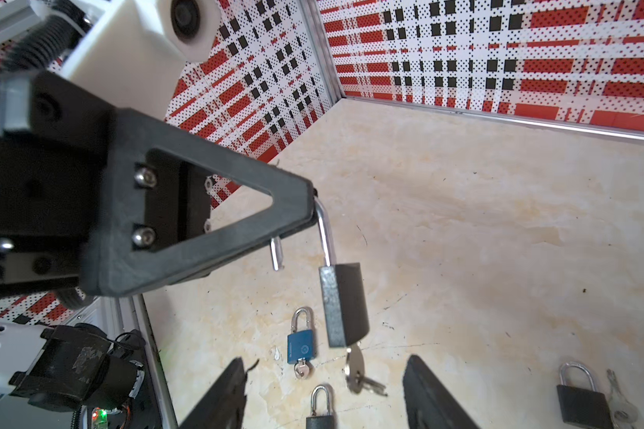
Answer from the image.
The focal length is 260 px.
Input: If only the left half of the picture were blacked out, would the black padlock near (586,412) be mostly blacked out too?
Output: no
Input: In a mirrored, selfie-style preview of this shot, which way from the blue padlock near (299,339) is the black padlock near (586,412): left or right?
Output: left
Input: Cutting a taut straight cable from the camera to each object, which object, the blue padlock near (299,339) or the black padlock near (586,412), gets the longer cable?
Output: the blue padlock
